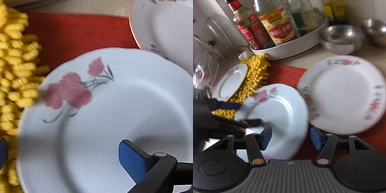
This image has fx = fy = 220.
Input: Depth reading at the spot at pixel (x=45, y=82)?
(A) 17 centimetres
(B) 34 centimetres
(C) 133 centimetres
(D) 67 centimetres
Output: A
Input: Compare the depth of the spot at pixel (x=17, y=121) and the spot at pixel (x=72, y=41); which is closer to the camera?
(A) the spot at pixel (x=17, y=121)
(B) the spot at pixel (x=72, y=41)
Output: A
Input: Tell me which of the spot at pixel (x=58, y=185) and the spot at pixel (x=32, y=11) sits nearer to the lens.
(A) the spot at pixel (x=32, y=11)
(B) the spot at pixel (x=58, y=185)
Output: B
Input: Are the camera and the spot at pixel (x=171, y=58) separated by more than 10 centimetres?
(A) Yes
(B) No
Output: A
Input: Judging from the image, how far is the spot at pixel (x=72, y=41) from the spot at pixel (x=32, y=11)?
(A) 7 centimetres
(B) 3 centimetres
Output: A
Input: Report the depth value at the spot at pixel (x=144, y=41).
(A) 43 centimetres
(B) 22 centimetres
(C) 86 centimetres
Output: B
Input: If I drew a straight line from the spot at pixel (x=17, y=121) to the spot at pixel (x=58, y=185), how long would it be?
(A) 2 centimetres
(B) 6 centimetres
(C) 1 centimetre
(D) 3 centimetres
Output: B
Input: Distance from the spot at pixel (x=144, y=41) to the spot at pixel (x=171, y=58)?
(A) 3 centimetres
(B) 6 centimetres
(C) 1 centimetre
(D) 2 centimetres
Output: A
